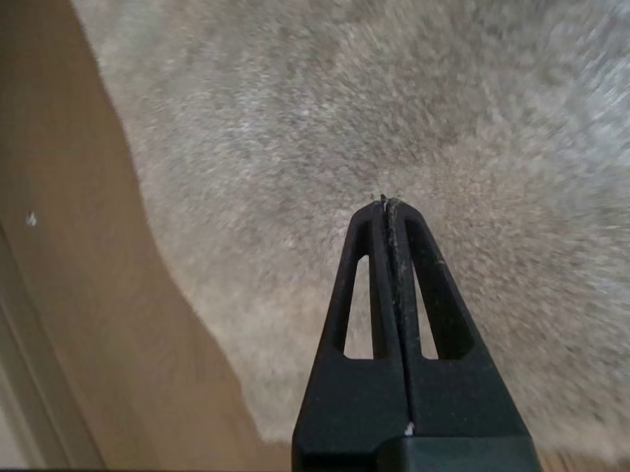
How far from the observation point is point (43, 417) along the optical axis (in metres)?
0.59

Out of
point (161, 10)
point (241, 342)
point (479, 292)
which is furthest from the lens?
point (241, 342)

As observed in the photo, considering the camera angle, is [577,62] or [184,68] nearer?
[577,62]

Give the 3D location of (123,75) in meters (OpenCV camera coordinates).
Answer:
(-0.132, -0.111, 0.324)

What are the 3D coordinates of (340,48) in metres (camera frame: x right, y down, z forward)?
(0.011, -0.082, 0.198)

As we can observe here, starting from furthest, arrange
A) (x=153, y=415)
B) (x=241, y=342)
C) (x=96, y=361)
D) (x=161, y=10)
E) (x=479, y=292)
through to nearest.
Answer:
(x=96, y=361) → (x=153, y=415) → (x=241, y=342) → (x=161, y=10) → (x=479, y=292)

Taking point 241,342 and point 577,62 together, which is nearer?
point 577,62

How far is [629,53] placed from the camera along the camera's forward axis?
12.8cm

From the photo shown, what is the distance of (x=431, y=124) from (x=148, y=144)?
0.22 meters

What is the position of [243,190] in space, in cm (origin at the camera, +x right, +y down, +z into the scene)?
(-4.2, -2.7, 27.0)

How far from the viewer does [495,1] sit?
15.0 centimetres

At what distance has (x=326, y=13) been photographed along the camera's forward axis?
19.8 cm

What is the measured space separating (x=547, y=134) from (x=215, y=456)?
40.0 cm

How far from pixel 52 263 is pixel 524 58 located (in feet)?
1.88

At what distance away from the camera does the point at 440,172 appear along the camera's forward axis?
0.592 feet

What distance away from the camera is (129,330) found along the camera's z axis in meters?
0.47

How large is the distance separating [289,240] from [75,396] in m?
0.52

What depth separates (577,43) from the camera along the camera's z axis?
0.447 feet

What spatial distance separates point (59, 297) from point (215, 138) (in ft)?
1.36

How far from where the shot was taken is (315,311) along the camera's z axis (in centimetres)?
25.7

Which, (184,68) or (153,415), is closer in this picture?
(184,68)

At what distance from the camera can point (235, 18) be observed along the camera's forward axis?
236 millimetres

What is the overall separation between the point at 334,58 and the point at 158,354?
339 mm
